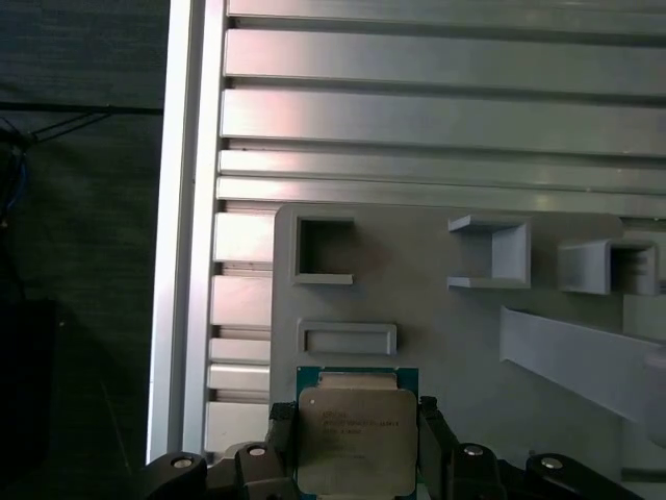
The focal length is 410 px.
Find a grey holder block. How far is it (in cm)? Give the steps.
Location: (602, 266)
Opposite edges: (608, 294), (609, 239)
Size in the image = √((609 − 608)² + (294 − 239)²) = 55 px
Actual size ≈ 2.9 cm
Depth = focal length × actual size ÷ size in the image = 410 × 2.9 ÷ 55 = 21.6 cm
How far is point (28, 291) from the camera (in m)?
1.104
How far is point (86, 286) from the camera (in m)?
1.104
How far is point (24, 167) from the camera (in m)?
1.084
